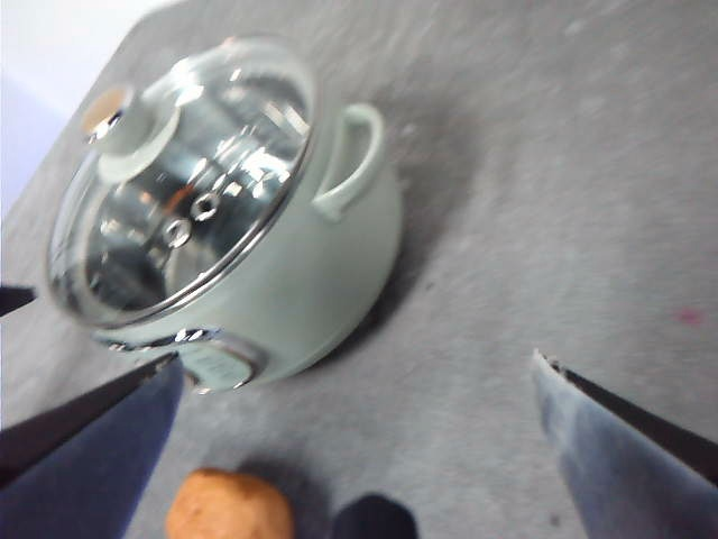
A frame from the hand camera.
How far should the hand move laterally to line up with the pot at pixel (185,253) in cm? Leave out the unit. Use signs: + is right.
Answer: -16
What forward advance puts the fingertips level with the pot in cm? Leave out the unit.
Answer: 31
